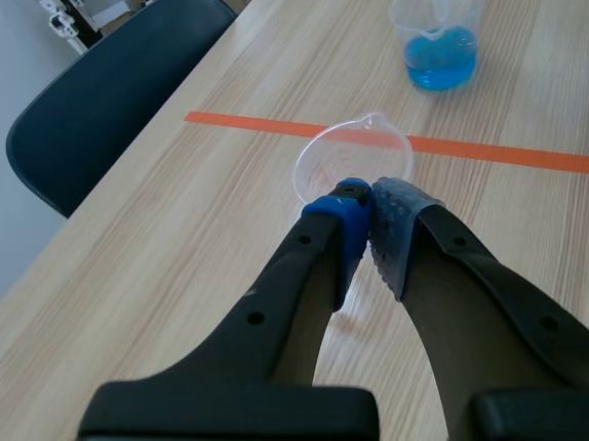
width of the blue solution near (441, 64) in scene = 0.072 metres
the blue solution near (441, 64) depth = 0.413 metres
